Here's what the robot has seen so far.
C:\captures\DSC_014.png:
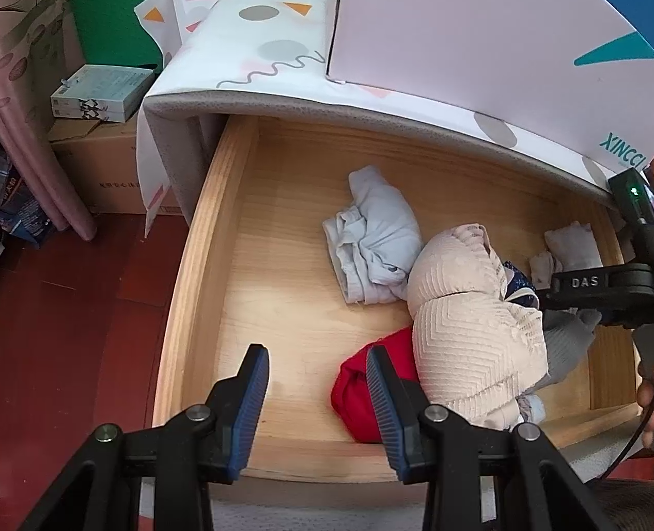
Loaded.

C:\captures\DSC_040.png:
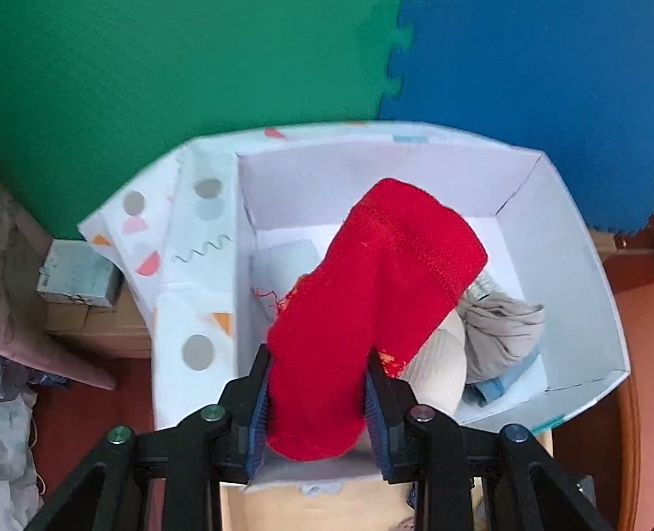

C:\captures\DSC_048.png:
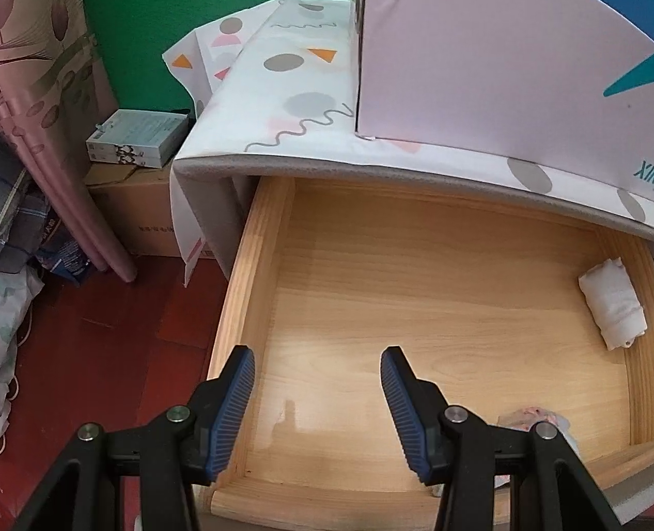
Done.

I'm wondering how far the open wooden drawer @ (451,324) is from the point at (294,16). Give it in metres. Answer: I'd say 0.361 m.
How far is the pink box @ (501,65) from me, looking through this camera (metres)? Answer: Depth: 0.114 m.
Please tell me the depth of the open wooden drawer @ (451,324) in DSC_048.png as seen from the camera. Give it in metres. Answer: 0.259 m or so.
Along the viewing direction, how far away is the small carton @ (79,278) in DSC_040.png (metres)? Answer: Looks like 0.480 m.
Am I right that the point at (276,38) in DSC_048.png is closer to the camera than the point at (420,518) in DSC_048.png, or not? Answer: No.
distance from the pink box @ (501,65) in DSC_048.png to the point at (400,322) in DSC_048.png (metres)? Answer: Around 0.206 m.
